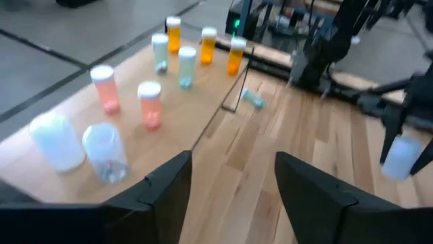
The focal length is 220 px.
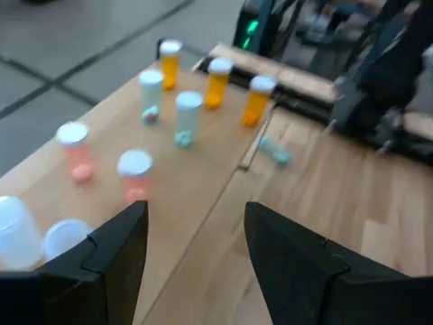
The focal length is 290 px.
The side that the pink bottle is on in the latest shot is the left.
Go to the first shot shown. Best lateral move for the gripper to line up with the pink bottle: left.
